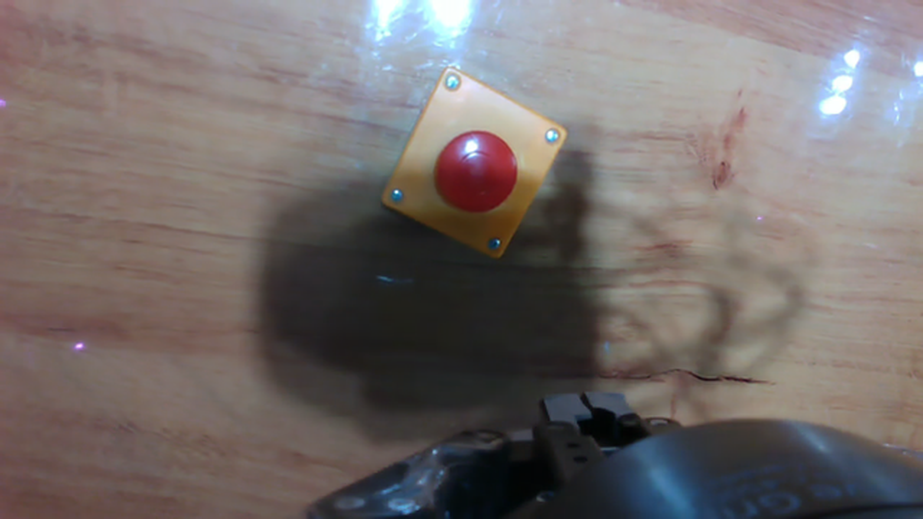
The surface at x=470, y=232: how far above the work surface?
66mm

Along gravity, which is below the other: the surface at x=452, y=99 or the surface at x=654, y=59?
The surface at x=654, y=59

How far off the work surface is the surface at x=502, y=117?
64mm

